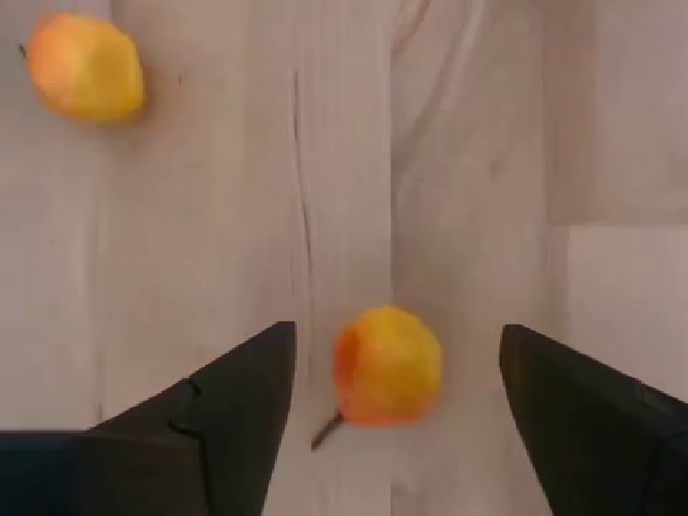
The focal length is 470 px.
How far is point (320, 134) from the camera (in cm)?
14.1
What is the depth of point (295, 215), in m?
0.141
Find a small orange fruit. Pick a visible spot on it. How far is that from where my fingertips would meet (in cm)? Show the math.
Where the fingertips would meet: at (408, 339), depth ≈ 10.9 cm
Small orange fruit: at (384, 364), depth ≈ 11.1 cm
Ahead = object depth − fingertip depth = 11.1 − 10.9 = 0.2 cm
Right of the fingertips ≈ -0.5 cm
Down from the fingertips ≈ 0.6 cm
Straight-line distance = √(ahead² + right² + down²) = √(0.2² + (-0.5)² + 0.6²) = 0.8 cm
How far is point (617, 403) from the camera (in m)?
0.067
